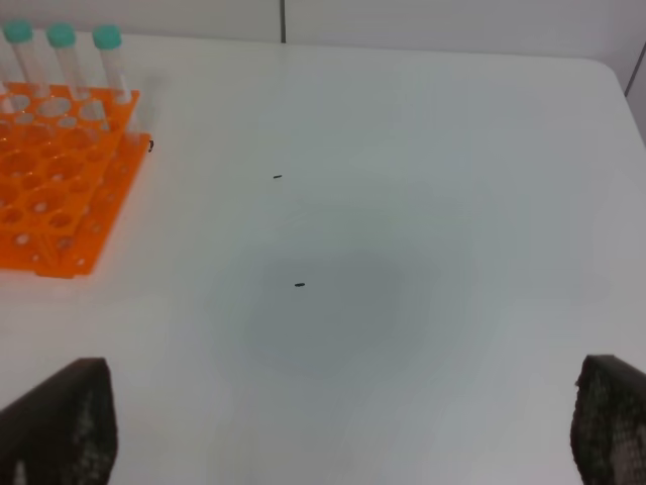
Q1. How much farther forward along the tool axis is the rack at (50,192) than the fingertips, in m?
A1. About 0.338 m.

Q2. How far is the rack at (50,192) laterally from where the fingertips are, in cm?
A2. 20.4 cm left, approximately.

